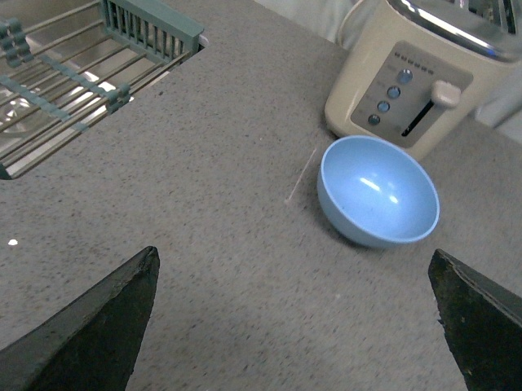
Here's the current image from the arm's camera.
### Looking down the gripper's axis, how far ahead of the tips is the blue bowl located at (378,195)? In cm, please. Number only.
26.7

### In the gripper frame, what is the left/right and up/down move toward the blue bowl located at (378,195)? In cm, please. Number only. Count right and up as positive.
[13.4, -12.3]

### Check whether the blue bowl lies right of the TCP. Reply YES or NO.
YES

